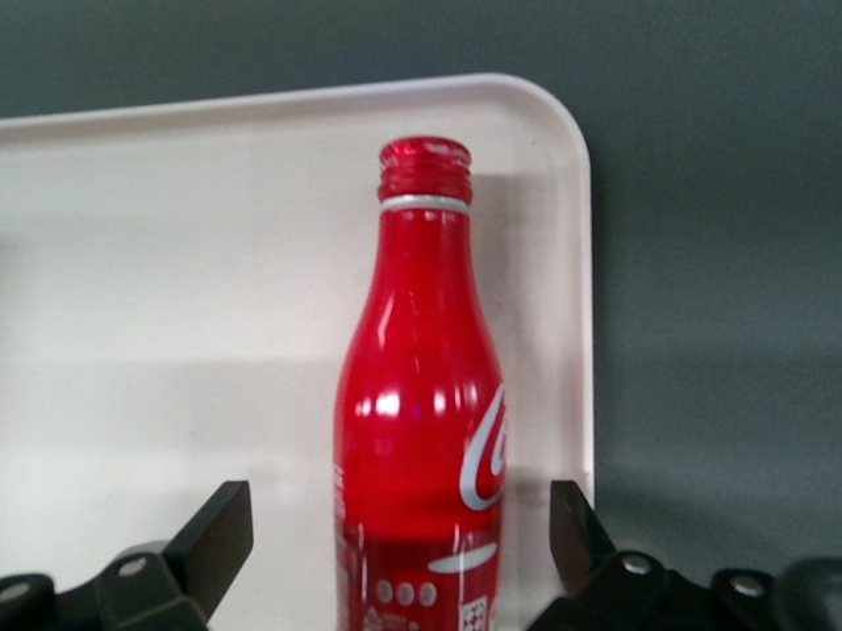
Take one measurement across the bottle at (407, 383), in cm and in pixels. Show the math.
True span ≈ 5.0 cm
Endpoints: (340, 383), (501, 383)
Span in pixels = 501 − 340 = 161 px
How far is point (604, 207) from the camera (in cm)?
18.5
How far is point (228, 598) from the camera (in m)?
0.202
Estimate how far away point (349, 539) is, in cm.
15.2
